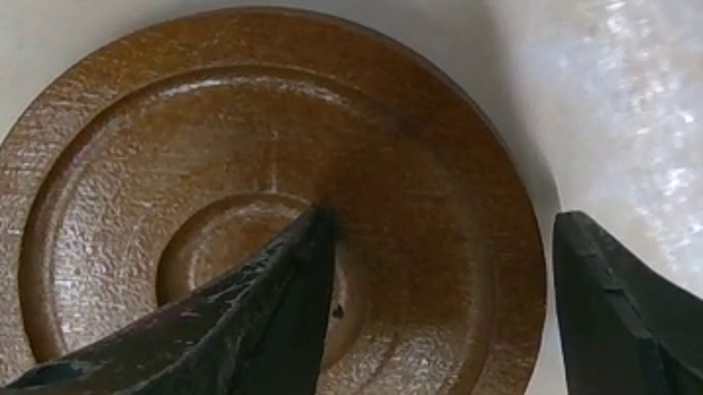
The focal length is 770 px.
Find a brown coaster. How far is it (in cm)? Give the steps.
Pixel: (177, 146)
Edges: (23, 118), (524, 387)
Size in pixels = sqrt((524 - 23)^2 + (387 - 118)^2) = 569 px
Actual size: about 11.0 cm
Depth = focal length * actual size / size in pixels = 770 * 11.0 / 569 = 14.9 cm
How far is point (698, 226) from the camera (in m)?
0.159
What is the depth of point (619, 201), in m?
0.157
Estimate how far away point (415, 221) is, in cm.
14.8
